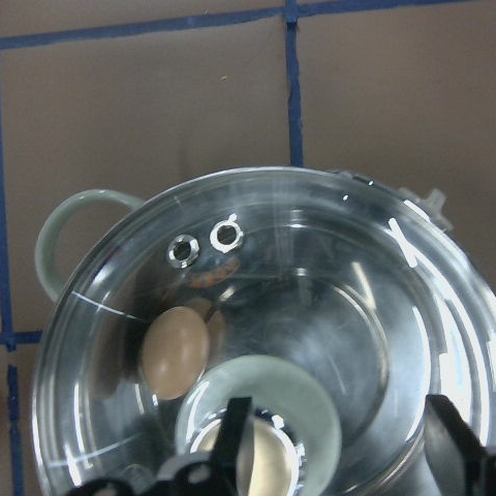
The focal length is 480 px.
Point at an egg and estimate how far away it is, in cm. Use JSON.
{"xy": [177, 341], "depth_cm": 29.8}
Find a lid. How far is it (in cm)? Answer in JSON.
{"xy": [318, 271], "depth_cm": 30.3}
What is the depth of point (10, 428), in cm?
38.5
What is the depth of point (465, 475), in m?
0.119
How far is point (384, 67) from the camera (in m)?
0.358
